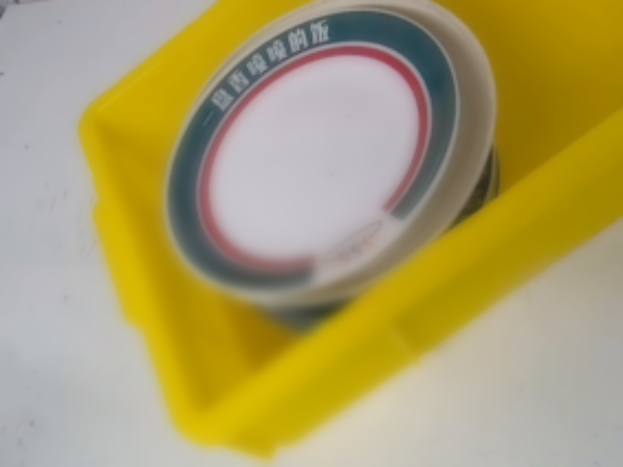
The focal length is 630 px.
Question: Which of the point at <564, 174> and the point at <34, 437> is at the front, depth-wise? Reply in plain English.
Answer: Out of the point at <564, 174> and the point at <34, 437>, closest to the camera is the point at <564, 174>.

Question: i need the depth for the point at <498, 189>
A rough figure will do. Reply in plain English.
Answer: The camera is separated from the point at <498, 189> by 38cm.

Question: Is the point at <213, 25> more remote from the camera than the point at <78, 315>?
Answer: No.

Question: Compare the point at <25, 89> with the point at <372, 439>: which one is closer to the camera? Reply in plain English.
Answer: Checking the point at <25, 89> against the point at <372, 439>, the one with less depth is the point at <372, 439>.

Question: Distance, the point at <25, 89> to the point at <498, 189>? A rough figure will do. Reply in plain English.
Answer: Straight-line distance, the point at <25, 89> to the point at <498, 189>: 50cm.

